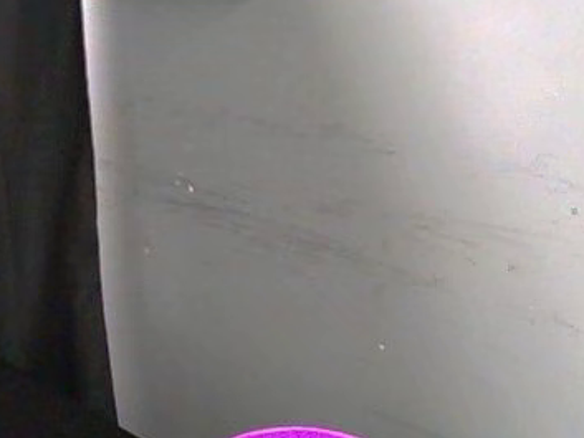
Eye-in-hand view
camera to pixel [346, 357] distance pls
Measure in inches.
32.4
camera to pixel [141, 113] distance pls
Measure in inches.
37.6
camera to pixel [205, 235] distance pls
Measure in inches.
36.3
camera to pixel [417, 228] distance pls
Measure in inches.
29.3
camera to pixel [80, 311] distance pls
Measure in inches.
37.1
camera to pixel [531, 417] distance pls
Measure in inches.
27.7
